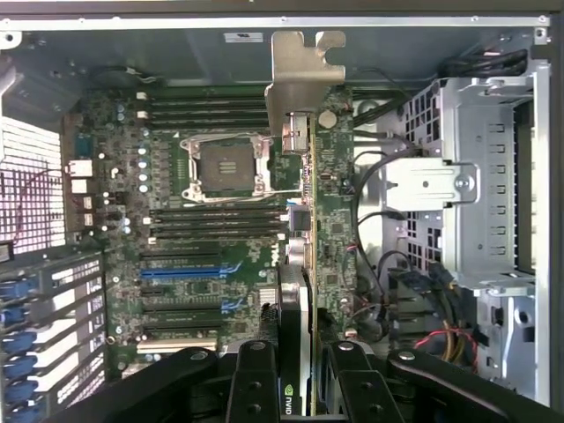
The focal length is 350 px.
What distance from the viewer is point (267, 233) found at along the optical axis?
39.0 centimetres

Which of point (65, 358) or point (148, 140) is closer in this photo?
point (65, 358)

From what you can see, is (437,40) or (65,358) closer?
(437,40)

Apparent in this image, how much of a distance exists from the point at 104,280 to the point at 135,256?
0.044 meters

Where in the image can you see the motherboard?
(115, 150)

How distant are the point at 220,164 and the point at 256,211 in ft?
0.215

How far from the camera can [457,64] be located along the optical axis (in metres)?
0.322

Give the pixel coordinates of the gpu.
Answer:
(304,255)

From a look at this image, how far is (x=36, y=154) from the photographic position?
30.8cm

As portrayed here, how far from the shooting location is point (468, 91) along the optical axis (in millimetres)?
271

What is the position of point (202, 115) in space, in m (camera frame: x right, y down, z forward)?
(-0.088, -0.111, 0.385)

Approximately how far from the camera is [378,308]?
14.06 inches

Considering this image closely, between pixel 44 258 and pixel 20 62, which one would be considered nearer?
pixel 20 62

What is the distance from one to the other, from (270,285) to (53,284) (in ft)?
0.689

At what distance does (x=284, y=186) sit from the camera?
15.39 inches

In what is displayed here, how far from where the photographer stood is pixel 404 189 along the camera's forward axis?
12.44 inches

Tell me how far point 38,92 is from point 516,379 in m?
0.481

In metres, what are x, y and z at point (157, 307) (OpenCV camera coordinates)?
(-0.140, 0.105, 0.391)

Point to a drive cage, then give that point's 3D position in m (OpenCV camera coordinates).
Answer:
(489, 176), at (0.193, -0.036, 0.320)

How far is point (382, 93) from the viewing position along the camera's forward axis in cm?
40.5
